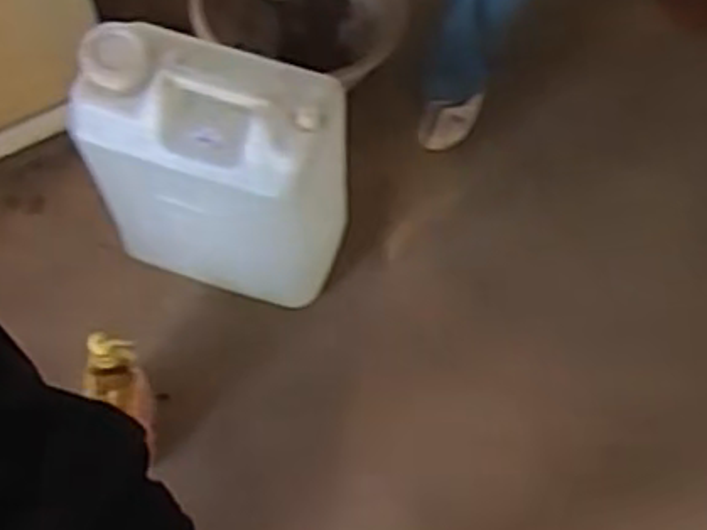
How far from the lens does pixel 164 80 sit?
1.29 metres

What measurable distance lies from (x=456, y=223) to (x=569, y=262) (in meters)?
0.20

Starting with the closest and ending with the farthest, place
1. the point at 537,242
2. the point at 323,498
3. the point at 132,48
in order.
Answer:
the point at 132,48
the point at 323,498
the point at 537,242

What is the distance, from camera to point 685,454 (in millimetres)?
1530

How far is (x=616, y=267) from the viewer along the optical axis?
169.4 cm

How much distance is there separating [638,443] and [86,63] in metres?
1.00

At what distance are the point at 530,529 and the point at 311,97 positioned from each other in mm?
725

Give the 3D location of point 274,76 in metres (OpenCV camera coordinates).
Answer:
(-0.105, -0.248, 1.314)

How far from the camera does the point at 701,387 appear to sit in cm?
159.3

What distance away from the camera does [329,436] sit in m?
1.52

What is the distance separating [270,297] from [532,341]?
0.43 meters

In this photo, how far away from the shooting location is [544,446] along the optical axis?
1537 millimetres

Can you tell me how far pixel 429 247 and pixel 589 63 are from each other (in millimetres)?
552

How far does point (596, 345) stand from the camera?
1609mm

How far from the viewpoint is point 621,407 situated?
1.57 m

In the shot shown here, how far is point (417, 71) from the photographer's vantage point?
1.75 m

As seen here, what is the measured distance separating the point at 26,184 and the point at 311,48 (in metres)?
0.56

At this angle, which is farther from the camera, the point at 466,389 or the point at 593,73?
the point at 593,73

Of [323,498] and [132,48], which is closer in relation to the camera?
[132,48]

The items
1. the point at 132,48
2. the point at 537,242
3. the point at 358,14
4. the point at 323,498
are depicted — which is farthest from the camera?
the point at 358,14

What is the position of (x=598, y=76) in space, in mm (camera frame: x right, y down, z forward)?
(469, -360, 1893)

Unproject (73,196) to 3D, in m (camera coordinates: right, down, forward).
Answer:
(-0.477, -0.116, 1.689)

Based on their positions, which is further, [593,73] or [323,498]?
[593,73]
